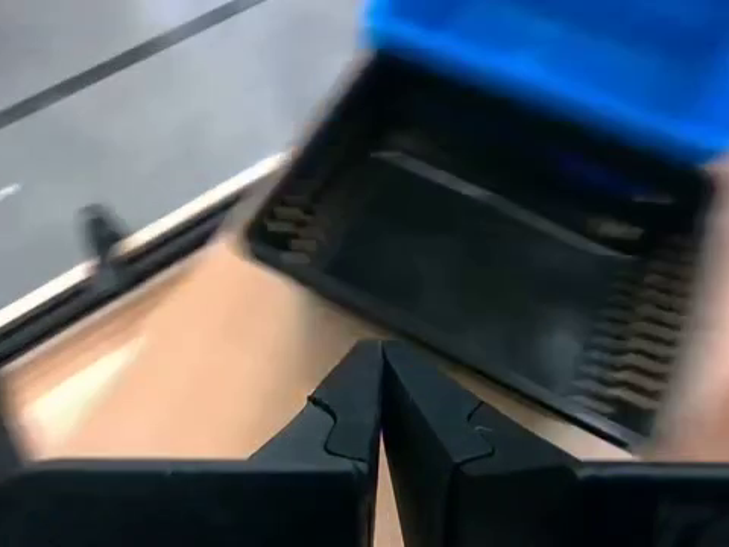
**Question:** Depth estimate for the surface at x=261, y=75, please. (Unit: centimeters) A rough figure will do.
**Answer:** 167

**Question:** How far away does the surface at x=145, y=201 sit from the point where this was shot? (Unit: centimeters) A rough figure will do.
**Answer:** 143

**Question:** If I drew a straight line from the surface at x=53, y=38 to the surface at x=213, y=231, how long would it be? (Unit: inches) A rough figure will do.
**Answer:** 73

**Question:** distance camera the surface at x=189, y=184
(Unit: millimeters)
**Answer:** 1463

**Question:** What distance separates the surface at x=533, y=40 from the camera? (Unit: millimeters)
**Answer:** 278

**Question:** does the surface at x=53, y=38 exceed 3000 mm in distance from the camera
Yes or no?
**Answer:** no

